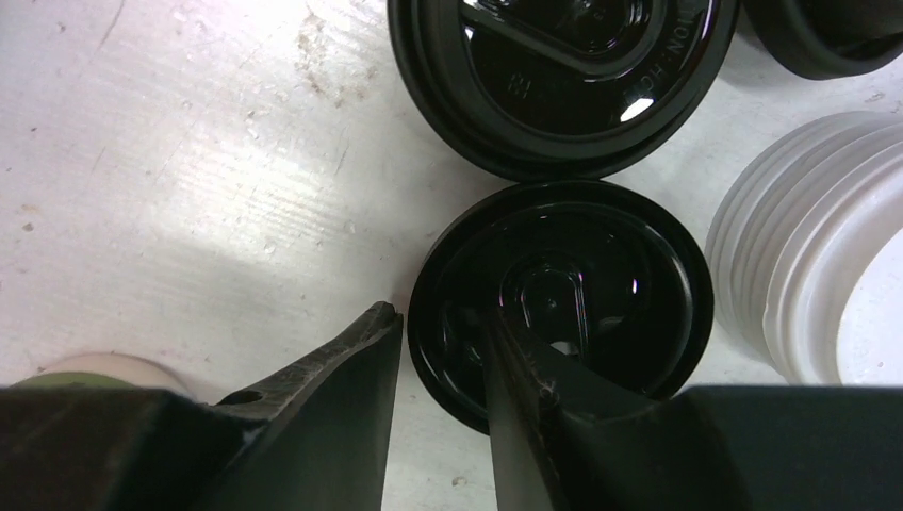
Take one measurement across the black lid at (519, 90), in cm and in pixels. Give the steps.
Real size ≈ 7.6 cm
Opposite edges: (409, 90), (706, 90)
Apparent size = 706 - 409 = 297 px
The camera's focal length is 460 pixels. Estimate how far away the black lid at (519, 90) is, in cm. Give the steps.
Distance from the camera = focal length * real size / apparent size = 460 * 7.6 / 297 = 11.8 cm
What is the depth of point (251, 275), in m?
0.149
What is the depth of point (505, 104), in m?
0.110
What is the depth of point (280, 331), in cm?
15.7
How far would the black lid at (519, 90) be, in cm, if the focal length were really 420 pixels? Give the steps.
Distance from the camera = focal length * real size / apparent size = 420 * 7.6 / 297 = 10.7 cm
